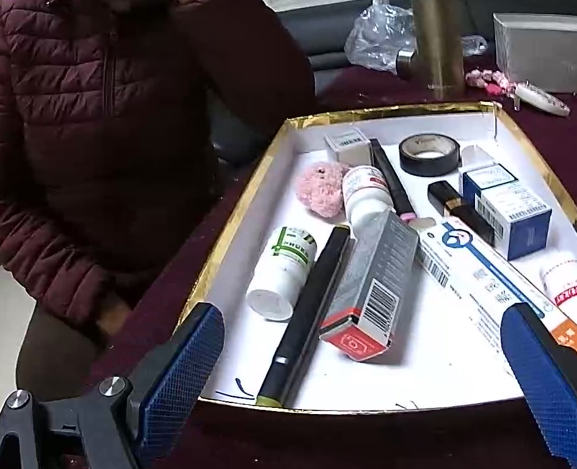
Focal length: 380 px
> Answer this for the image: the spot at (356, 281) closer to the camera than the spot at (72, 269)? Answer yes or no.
yes
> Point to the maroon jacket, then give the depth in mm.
(113, 135), 409 mm
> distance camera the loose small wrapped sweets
no loose small wrapped sweets in view
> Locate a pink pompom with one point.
(322, 189)
